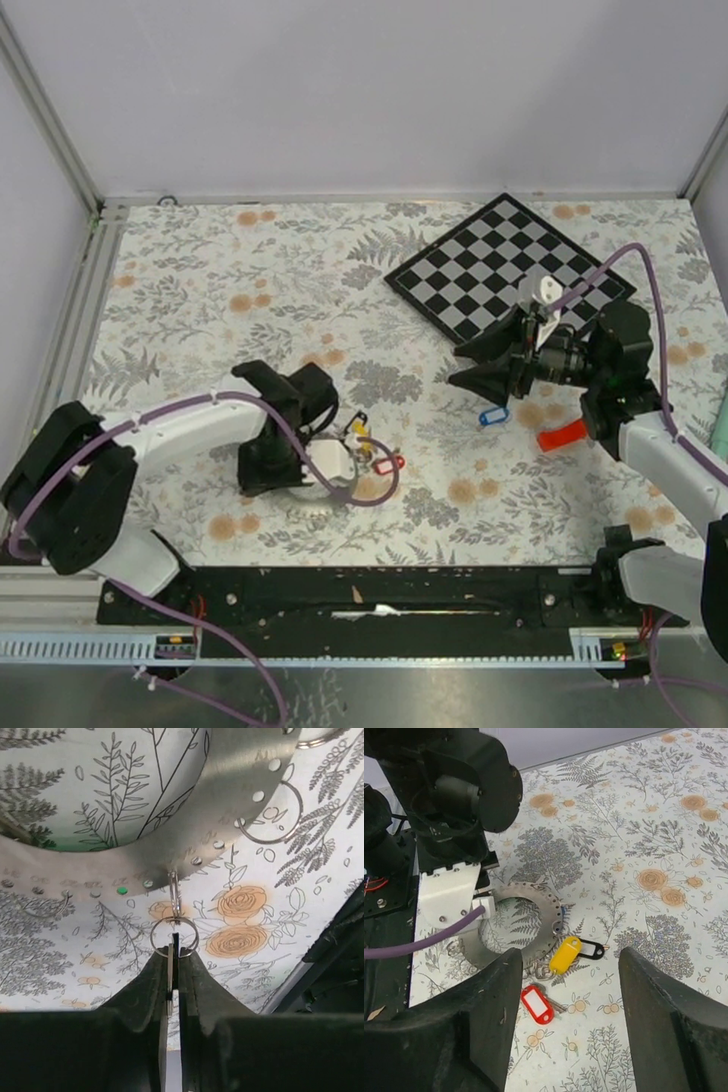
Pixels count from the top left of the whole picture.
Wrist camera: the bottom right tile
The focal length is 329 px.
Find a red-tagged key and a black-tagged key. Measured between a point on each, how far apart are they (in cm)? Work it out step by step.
Red-tagged key: at (536, 1003), depth ≈ 35.9 cm
Black-tagged key: at (592, 949), depth ≈ 39.2 cm
Offset in the image plane ≈ 8.4 cm
Depth offset = 39.2 - 35.9 = 3.3 cm
Total distance = sqrt(offset in the image plane^2 + depth offset^2) = sqrt(8.4^2 + 3.3^2) = 9.0 cm
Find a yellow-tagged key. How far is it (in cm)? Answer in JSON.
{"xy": [565, 954], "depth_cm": 37.9}
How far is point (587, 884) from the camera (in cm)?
45.8
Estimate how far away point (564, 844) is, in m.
0.519
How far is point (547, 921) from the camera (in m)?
0.425
